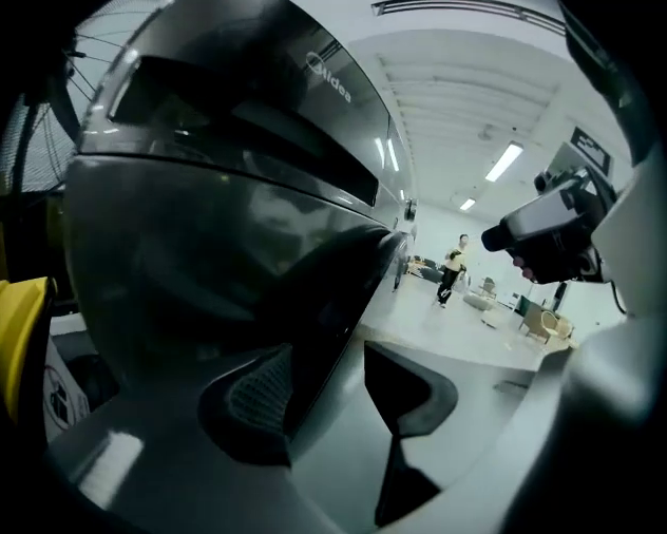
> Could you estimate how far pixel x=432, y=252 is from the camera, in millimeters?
4266 mm
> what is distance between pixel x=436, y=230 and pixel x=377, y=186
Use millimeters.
5109 mm
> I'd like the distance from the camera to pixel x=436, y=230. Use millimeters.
4175 mm
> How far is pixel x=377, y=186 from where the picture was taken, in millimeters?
151 mm
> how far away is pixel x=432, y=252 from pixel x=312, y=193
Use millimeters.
5110 mm
